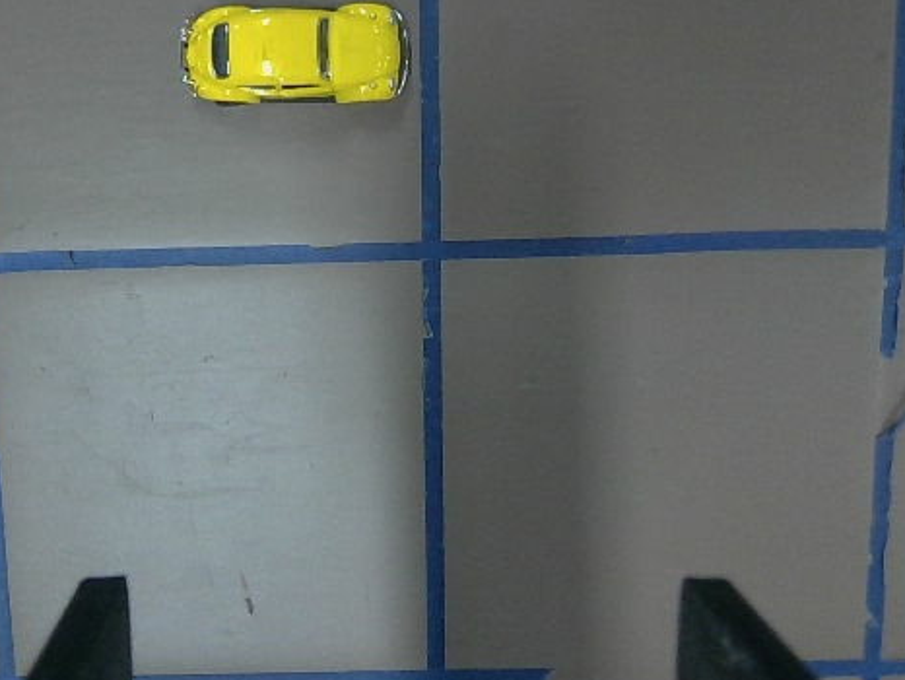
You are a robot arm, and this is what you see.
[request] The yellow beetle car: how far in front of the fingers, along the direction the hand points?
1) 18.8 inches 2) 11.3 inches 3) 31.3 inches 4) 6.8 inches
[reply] 2)
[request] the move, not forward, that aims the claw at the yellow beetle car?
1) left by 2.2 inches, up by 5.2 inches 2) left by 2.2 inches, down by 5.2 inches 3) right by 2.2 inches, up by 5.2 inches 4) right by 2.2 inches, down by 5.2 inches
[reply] 1)
